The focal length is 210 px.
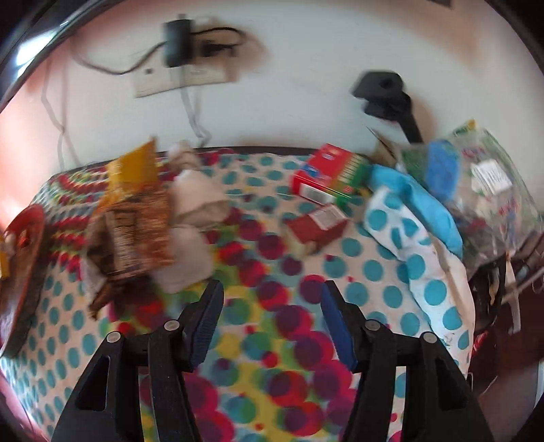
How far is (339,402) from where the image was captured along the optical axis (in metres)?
0.117

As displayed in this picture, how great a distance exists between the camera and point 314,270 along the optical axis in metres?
0.194

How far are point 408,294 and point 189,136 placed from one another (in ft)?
1.317

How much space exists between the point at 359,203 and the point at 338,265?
10.2 centimetres

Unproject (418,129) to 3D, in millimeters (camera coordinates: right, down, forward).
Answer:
(233, -160, 241)

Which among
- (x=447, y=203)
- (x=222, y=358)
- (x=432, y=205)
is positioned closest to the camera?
(x=222, y=358)

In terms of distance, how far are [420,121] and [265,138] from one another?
292 mm

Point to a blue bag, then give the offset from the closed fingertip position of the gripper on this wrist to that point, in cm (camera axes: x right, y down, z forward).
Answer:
(425, 204), offset (16.5, -6.5, 5.0)

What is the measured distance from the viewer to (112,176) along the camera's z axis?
0.645 ft

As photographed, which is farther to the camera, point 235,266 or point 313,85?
point 313,85

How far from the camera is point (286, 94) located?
0.896ft

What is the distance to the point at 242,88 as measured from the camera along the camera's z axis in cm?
26.6

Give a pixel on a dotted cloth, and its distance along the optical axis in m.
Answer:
[272,343], 0.151 m

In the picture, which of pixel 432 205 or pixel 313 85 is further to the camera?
pixel 313 85

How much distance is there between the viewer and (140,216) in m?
0.149

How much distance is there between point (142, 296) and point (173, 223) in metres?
0.080

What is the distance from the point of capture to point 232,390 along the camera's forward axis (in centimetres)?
12.5

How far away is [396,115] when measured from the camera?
21.8cm

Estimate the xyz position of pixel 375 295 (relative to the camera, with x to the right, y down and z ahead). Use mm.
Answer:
(100, 61, 176)
